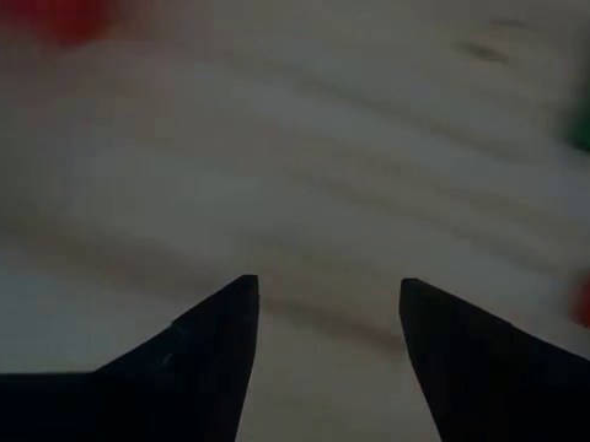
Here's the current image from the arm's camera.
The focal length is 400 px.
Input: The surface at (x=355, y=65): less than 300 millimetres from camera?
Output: Yes.
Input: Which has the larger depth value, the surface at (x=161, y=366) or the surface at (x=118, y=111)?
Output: The surface at (x=118, y=111).
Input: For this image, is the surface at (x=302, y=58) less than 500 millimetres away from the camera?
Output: Yes.
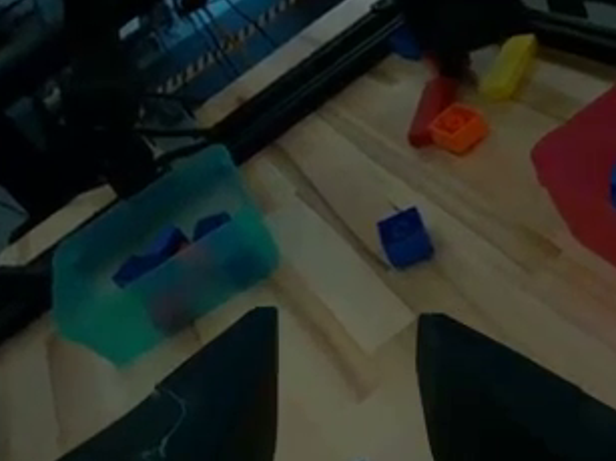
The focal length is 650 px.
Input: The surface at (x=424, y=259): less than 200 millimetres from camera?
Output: No.
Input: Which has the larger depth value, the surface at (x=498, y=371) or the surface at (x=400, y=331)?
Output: The surface at (x=400, y=331).
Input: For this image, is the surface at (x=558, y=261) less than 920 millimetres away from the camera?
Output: Yes.
